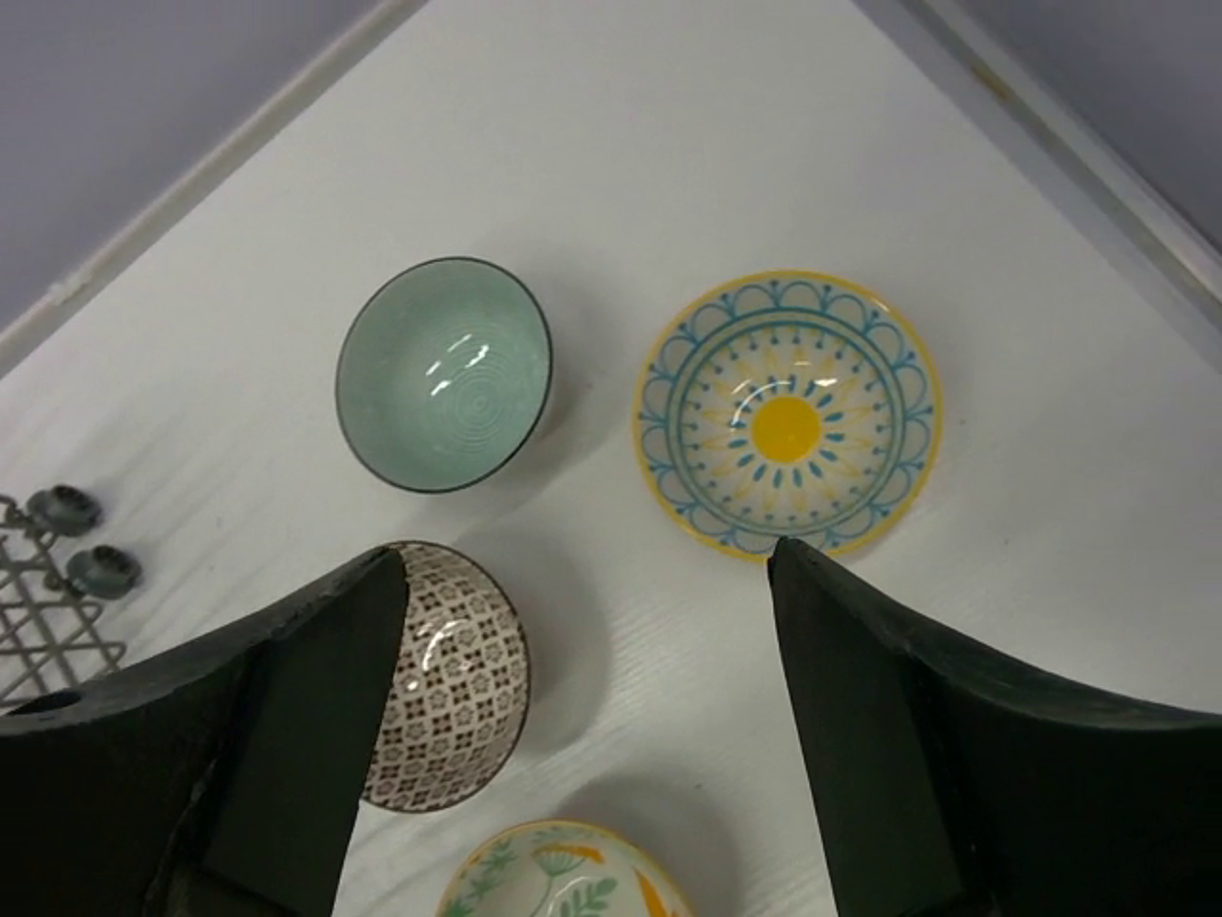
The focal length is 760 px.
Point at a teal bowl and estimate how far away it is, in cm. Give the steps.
Position in the image: (443, 377)
Edges: (443, 258), (443, 491)
Size in pixels = 491 - 258 = 233 px
True size ~ 11.2 cm
Depth = focal length * true size / size in pixels = 760 * 11.2 / 233 = 36.5 cm
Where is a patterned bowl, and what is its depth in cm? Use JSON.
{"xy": [791, 400], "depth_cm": 35.0}
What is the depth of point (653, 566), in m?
0.363
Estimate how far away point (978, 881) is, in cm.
6.9
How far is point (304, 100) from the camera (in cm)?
47.4
